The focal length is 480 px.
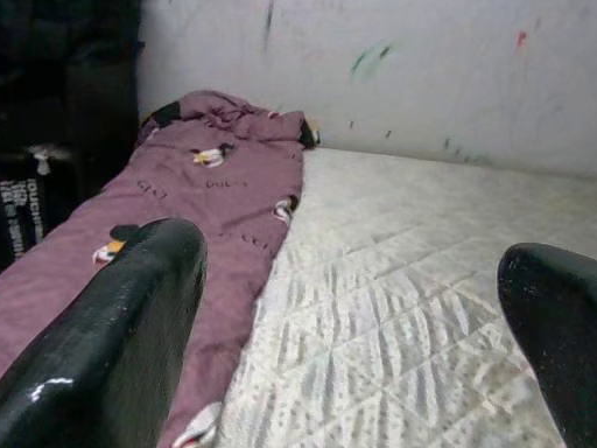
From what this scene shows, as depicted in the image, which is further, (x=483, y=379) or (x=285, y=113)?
(x=285, y=113)

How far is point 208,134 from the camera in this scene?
1312 millimetres

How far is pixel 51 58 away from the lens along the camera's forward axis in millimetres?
1063

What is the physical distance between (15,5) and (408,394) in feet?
3.491

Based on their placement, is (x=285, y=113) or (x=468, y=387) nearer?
(x=468, y=387)

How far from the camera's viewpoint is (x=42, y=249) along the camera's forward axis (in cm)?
82.8

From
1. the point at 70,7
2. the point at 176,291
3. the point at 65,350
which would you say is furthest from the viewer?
the point at 70,7

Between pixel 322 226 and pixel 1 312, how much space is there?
568 mm

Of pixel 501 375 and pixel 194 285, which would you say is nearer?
pixel 194 285

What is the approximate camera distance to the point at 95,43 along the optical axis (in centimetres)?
108.6

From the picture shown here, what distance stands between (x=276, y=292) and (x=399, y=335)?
8.20 inches

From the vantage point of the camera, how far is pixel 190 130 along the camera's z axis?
52.09 inches

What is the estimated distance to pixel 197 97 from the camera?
1.411 m

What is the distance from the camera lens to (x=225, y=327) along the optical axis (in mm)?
650

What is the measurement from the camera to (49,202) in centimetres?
128.2

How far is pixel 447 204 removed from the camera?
1.159m

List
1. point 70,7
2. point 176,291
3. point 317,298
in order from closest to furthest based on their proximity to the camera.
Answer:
point 176,291 < point 317,298 < point 70,7

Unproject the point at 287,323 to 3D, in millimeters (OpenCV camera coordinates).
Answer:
(-16, 149, 711)

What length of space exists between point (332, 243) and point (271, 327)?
282mm

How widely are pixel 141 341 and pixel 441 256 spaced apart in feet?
2.983

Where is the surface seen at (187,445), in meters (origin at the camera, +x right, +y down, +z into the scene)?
(-0.114, 0.228, 0.495)

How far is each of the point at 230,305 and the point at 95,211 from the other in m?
0.416

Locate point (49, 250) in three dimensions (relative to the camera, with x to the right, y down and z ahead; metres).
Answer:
(-0.418, 0.044, 0.823)
